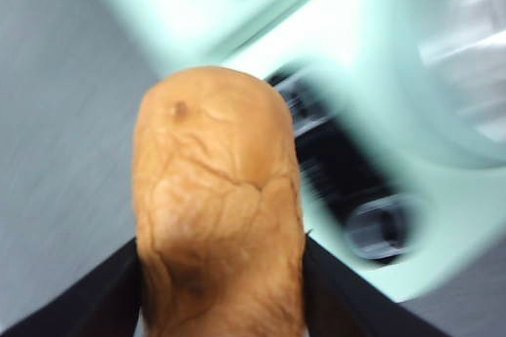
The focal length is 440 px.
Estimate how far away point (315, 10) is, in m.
0.26
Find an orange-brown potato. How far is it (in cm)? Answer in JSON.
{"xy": [218, 212], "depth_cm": 10.6}
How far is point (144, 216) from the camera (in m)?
0.11
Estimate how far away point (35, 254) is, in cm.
31.6
